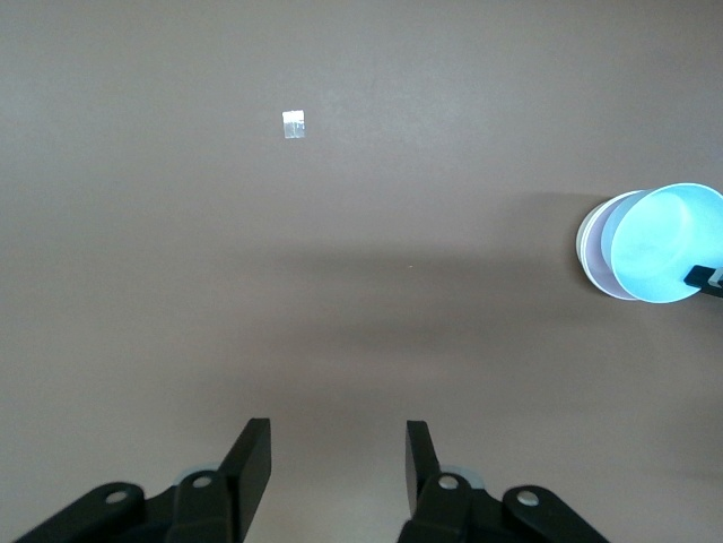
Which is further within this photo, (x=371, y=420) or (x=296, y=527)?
(x=296, y=527)

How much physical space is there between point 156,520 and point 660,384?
62.6 cm

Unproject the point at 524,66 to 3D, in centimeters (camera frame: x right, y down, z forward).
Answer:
(17.6, -23.1, 47.8)

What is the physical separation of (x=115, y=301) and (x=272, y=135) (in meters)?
0.310

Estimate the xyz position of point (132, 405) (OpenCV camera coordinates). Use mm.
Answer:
(-333, 185, 623)

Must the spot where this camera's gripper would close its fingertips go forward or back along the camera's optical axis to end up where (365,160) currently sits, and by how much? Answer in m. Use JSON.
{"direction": "forward", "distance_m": 0.351}

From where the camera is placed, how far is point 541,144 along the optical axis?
496mm

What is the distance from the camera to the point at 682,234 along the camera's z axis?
0.487m

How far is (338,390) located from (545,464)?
30.0 cm

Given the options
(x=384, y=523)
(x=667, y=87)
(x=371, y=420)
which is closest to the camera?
(x=667, y=87)

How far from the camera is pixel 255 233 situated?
21.54 inches

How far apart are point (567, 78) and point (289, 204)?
34.5 centimetres

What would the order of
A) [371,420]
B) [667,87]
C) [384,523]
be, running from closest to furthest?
1. [667,87]
2. [371,420]
3. [384,523]

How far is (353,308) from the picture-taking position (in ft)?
1.842

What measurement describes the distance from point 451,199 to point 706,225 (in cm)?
27.3

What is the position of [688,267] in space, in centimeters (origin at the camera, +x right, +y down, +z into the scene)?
(36.2, -1.0, 48.5)

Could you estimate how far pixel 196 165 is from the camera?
20.96 inches

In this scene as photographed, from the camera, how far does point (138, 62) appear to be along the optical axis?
1.667ft

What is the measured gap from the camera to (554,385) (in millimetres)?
566

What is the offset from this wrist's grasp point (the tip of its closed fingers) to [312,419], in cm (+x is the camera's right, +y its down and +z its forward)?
(-6.3, 13.5, 44.1)

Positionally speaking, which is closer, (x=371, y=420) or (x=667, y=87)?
(x=667, y=87)

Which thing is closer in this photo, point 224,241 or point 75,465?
point 224,241

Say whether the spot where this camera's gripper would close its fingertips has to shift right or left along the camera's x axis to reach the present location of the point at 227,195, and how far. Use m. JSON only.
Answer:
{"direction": "left", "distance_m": 0.159}

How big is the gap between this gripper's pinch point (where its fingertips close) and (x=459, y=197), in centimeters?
40.5

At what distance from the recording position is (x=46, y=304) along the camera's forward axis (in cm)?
59.4

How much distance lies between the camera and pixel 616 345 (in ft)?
1.796

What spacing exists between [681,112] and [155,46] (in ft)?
1.961
